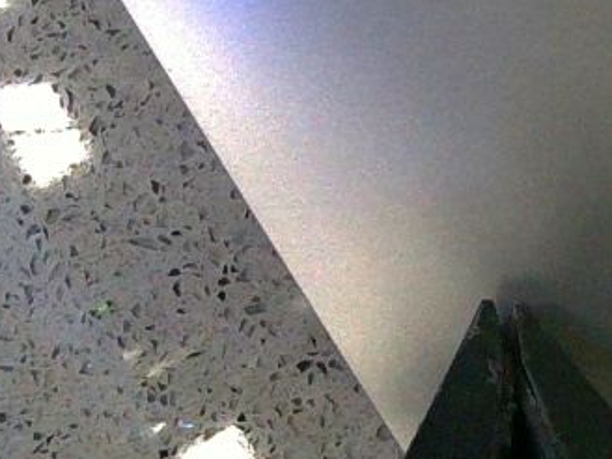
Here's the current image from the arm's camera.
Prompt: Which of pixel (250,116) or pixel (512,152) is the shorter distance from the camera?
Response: Pixel (512,152).

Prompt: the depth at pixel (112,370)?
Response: 0.147 m.

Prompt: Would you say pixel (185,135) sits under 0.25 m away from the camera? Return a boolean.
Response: True

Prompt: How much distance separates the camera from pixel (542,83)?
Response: 0.102 m.

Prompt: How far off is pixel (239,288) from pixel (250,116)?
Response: 0.032 m.

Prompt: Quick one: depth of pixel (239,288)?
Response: 0.138 m.

